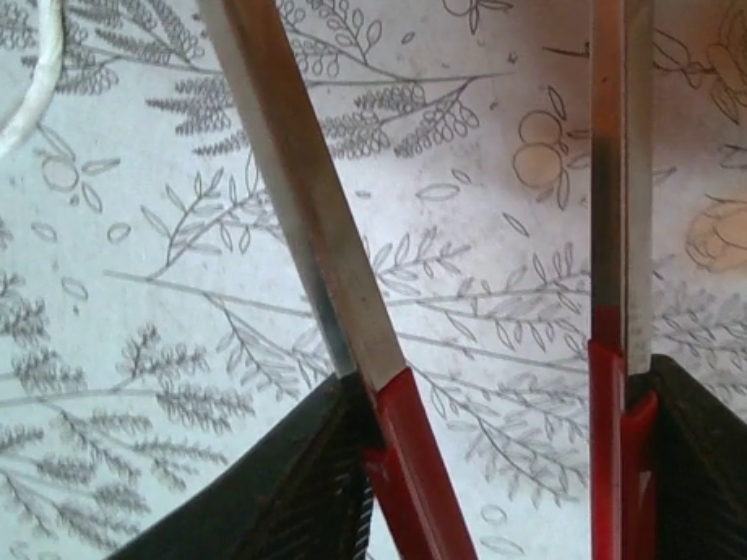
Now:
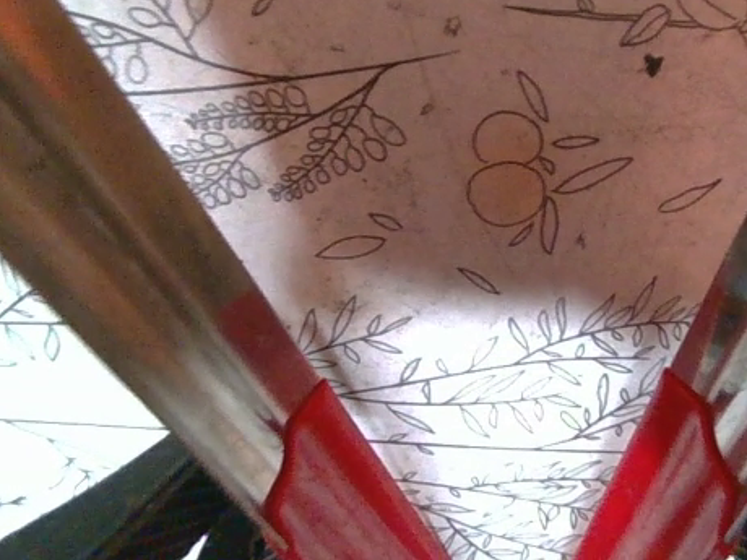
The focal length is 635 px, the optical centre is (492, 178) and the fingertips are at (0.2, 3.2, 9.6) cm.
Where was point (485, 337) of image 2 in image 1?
[517, 267]
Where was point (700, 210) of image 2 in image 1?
[662, 188]
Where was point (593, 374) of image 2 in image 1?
[588, 305]
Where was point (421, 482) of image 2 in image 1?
[463, 383]
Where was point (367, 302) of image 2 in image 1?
[443, 232]
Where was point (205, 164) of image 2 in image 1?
[359, 129]
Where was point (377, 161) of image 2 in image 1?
[461, 136]
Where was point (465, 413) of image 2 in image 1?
[498, 326]
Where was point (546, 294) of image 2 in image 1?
[559, 239]
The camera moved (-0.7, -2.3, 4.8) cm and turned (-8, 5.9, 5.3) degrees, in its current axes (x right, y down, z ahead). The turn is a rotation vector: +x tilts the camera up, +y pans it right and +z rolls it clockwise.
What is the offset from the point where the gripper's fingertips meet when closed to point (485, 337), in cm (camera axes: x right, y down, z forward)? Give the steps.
In image 1: (517, 267)
Lens distortion: small
With the camera's turn undone = (517, 267) rotated by (8, -5.9, -5.3) degrees = (456, 178)
Shift in y = 178 - 337 = -159 px
Pixels from centre = 178 - 178 = 0 px
Depth = (focal length * move down - pixels from centre * move ahead) / shift = (635 * (-2.3) - 0 * 4.8) / (-159) = (-1460.5 - 0) / (-159) = -1460.5 / (-159) = 9.2 cm
Right of the camera = (x - centre x) * depth / focal length = (485 - 492) * 9.2 / 635 = -0.1 cm
Down from the camera = (y - centre y) * depth / focal length = (337 - 178) * 9.2 / 635 = 2.3 cm
From the fingertips = (right, down, depth) - fingertips = (-0.1, 2.3, 9.2) - (0.2, 3.2, 9.6) = (-0.3, -0.9, -0.4) cm
Would the fingertips close on that exact spot? yes
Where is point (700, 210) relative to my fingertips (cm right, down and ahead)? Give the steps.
In image 1: (662, 188)
Lens distortion: small
With the camera's turn undone = (662, 188) rotated by (8, -5.9, -5.3) degrees = (591, 87)
Shift in y = 87 - 210 = -123 px
Pixels from centre = 87 - 178 = -91 px
Depth = (focal length * move down - pixels from centre * move ahead) / shift = (635 * (-2.3) - (-91) * 4.8) / (-123) = (-1460.5 - (-436.8)) / (-123) = -1023.7 / (-123) = 8.3 cm
Right of the camera = (x - centre x) * depth / focal length = (700 - 492) * 8.3 / 635 = 2.7 cm
Down from the camera = (y - centre y) * depth / focal length = (210 - 178) * 8.3 / 635 = 0.4 cm
From the fingertips = (right, down, depth) - fingertips = (2.7, 0.4, 8.3) - (0.2, 3.2, 9.6) = (2.5, -2.8, -1.3) cm
Would the fingertips close on that exact spot? no
